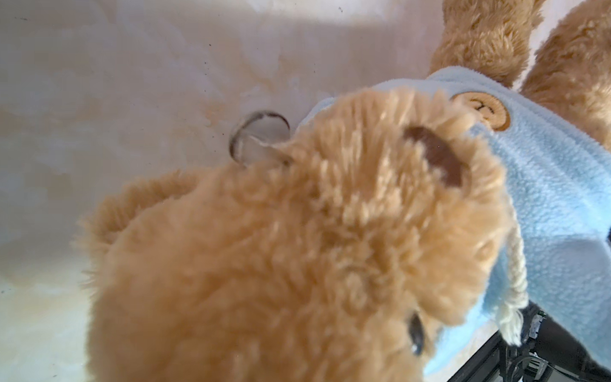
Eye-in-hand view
The scene depth at the surface at (587, 155) is 9.2 cm.
When the surface at (154, 109) and the surface at (378, 16) are compared by camera distance, the farther is the surface at (378, 16).
Seen from the camera, the surface at (52, 154) lies at a depth of 13.5 cm.
The real-world distance between the surface at (154, 109) and the surface at (587, 155) is approximately 18.7 cm.
From the lens, the surface at (40, 92) is about 13.3 cm away.
In this image, the depth of the surface at (584, 4) is roughly 13.7 cm.
Seen from the camera, the surface at (535, 264) lies at a depth of 8.8 cm.
Measured point to point, the surface at (378, 16) and the surface at (52, 154) are 21.3 cm apart.
